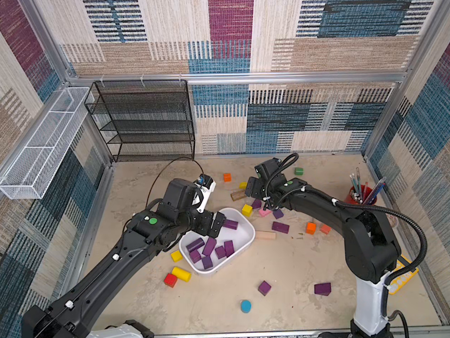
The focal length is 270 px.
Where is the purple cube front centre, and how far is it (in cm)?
(264, 288), 84.5 cm
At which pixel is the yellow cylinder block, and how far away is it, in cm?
(185, 276), 87.2 cm
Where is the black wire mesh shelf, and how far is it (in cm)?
(126, 112), 108.0 cm
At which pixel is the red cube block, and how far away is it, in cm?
(170, 279), 87.1 cm
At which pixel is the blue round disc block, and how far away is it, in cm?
(246, 305), 81.5 cm
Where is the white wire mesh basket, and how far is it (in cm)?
(33, 170), 72.6 cm
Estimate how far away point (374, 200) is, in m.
0.951
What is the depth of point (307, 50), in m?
0.905
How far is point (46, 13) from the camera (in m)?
0.800
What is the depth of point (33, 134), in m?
0.754
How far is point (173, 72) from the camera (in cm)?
95.7
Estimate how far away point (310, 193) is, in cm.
66.0
